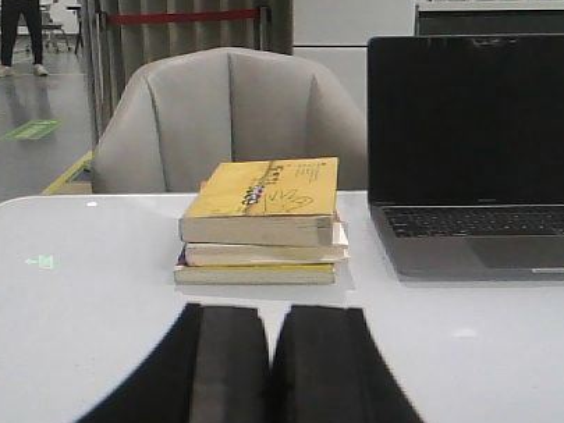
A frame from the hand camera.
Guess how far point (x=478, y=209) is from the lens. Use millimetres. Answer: 828 mm
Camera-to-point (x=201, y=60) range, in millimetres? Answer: 1178 mm
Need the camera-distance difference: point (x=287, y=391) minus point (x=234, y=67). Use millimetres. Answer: -1093 mm
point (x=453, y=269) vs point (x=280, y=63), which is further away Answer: point (x=280, y=63)
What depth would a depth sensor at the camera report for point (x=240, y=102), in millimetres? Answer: 1190 mm
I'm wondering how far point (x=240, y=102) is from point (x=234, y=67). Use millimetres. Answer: 61 mm
